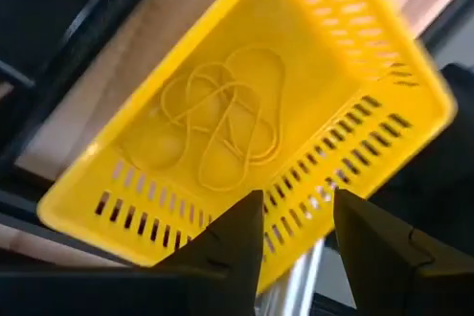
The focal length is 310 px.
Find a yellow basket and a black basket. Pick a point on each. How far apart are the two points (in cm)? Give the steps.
Yellow basket: at (292, 101), depth ≈ 18.4 cm
Black basket: at (43, 17), depth ≈ 13.5 cm
Gap across the image ≈ 11.6 cm
Depth gap = 18.4 − 13.5 = 4.9 cm
Total distance = √(gap across the image² + depth gap²) = √(11.6² + 4.9²) = 12.6 cm
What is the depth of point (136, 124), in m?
0.165
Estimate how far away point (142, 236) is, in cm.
15.0
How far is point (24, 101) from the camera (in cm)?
13.4
